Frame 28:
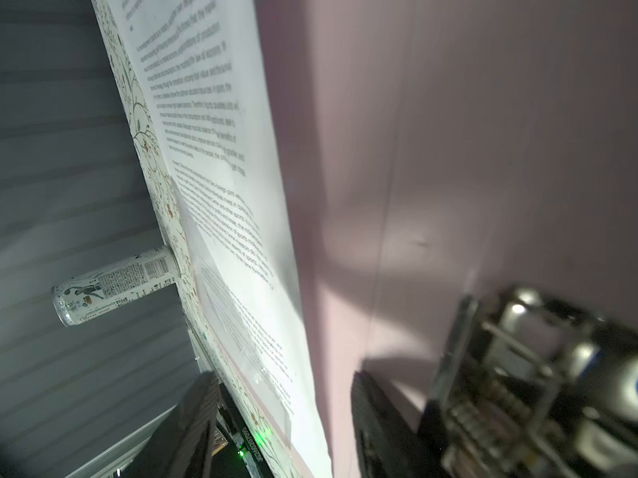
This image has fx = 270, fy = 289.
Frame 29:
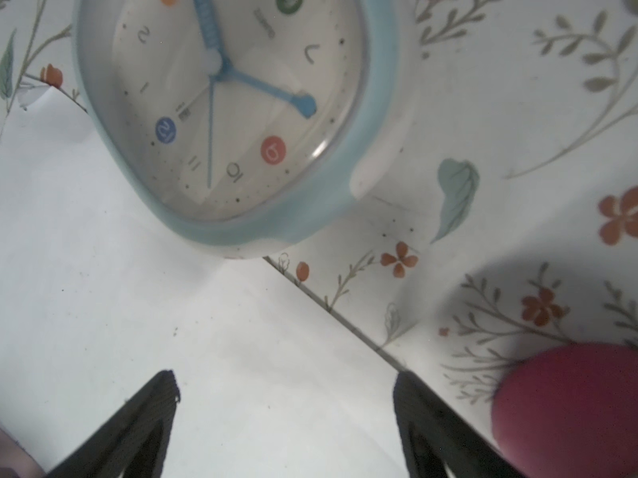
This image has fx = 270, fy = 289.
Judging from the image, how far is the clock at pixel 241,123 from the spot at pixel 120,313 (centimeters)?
Best guess: 12.3 cm.
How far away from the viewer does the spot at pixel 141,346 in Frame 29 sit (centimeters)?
Somewhere near 13.5 cm.
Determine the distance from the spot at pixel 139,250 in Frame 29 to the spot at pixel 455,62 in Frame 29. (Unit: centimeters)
Close to 14.9 cm.
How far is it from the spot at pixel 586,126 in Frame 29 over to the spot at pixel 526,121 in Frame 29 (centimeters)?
Roughly 1.6 cm.
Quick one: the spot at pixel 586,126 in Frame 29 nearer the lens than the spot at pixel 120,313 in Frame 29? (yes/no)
yes
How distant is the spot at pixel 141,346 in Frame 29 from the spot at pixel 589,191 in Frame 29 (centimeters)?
19.8 cm
